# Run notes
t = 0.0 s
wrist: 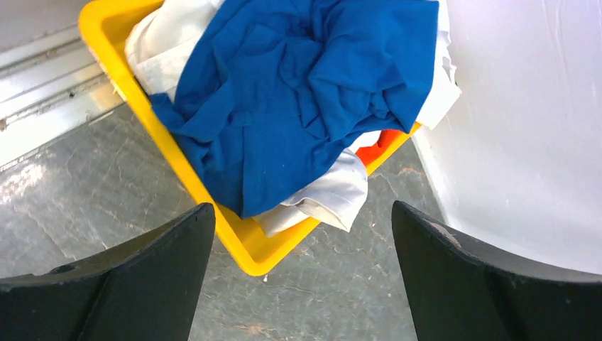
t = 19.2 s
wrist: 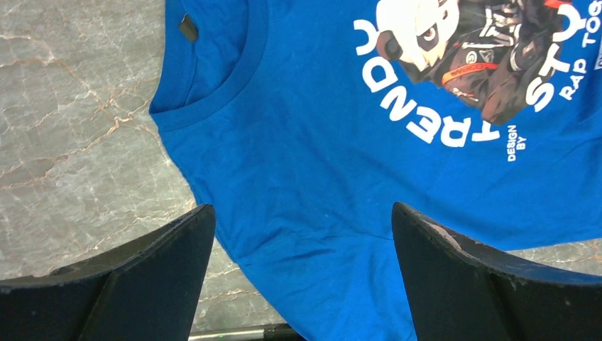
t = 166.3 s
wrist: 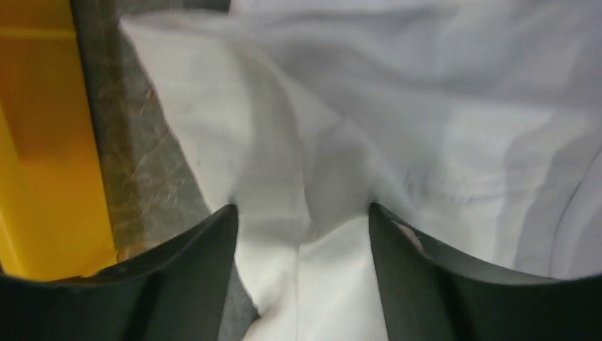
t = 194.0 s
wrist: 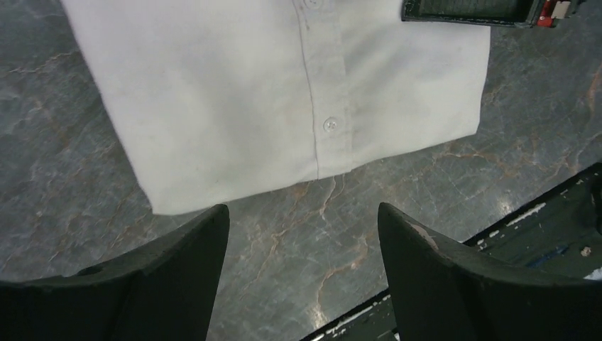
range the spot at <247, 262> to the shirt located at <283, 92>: 6.2 inches
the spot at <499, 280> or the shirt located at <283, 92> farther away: The shirt located at <283, 92>
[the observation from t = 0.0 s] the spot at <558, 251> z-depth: 19.3 inches
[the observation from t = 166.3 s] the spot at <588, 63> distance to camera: 4.1 inches
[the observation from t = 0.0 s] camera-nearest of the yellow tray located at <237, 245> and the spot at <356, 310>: The yellow tray located at <237, 245>
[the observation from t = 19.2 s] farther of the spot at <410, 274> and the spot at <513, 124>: The spot at <513, 124>
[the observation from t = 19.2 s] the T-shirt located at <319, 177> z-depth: 11.4 inches
